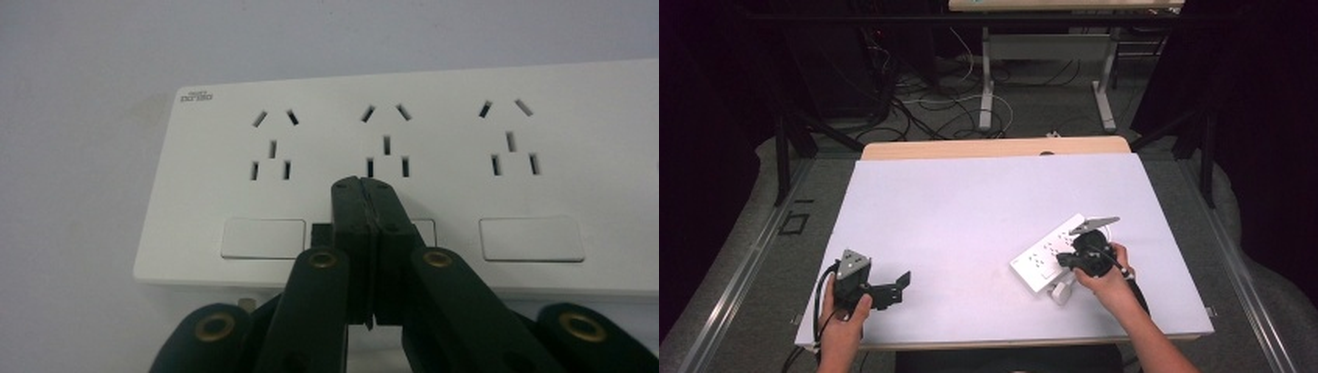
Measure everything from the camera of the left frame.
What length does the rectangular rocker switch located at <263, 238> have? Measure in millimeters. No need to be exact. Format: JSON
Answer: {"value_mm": 29}
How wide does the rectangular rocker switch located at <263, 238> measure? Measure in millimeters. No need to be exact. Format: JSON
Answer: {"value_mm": 14}
